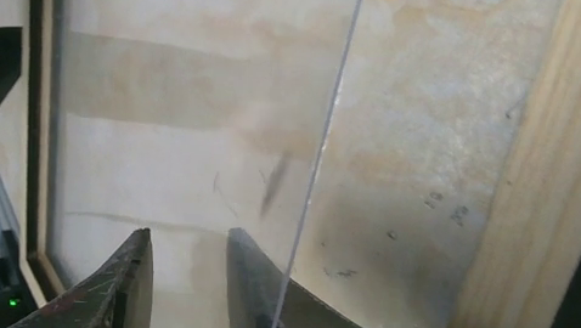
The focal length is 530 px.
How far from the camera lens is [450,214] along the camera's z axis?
12.0 cm

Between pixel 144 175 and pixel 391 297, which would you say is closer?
pixel 391 297

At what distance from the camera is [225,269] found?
0.625ft

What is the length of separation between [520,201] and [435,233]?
0.122 feet

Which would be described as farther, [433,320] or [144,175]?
[144,175]

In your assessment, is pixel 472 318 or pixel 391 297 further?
pixel 391 297

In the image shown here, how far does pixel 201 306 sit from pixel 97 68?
0.147 metres

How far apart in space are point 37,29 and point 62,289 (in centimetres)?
17.3

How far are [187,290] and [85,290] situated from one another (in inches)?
4.96

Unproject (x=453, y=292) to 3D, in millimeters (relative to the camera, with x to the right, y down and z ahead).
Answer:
(35, 28, 121)

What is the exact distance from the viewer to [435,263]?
12.4cm

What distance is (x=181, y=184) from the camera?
0.212 meters

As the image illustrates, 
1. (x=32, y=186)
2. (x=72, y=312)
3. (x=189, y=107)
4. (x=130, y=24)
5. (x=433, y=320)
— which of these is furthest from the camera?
(x=32, y=186)

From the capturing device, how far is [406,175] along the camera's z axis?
0.128 m

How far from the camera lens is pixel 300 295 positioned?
98 mm

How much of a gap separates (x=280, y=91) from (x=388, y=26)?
4.2 centimetres

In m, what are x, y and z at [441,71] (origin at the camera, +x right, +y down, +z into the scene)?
(0.032, -0.020, 0.120)

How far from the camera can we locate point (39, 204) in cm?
35.1

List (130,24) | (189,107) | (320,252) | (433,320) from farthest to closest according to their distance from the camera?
(130,24), (189,107), (320,252), (433,320)

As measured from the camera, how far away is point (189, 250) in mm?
211

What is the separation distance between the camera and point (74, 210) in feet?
1.054

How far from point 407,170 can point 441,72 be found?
0.077ft

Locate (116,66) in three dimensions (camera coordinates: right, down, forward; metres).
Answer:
(-0.088, -0.049, 0.256)
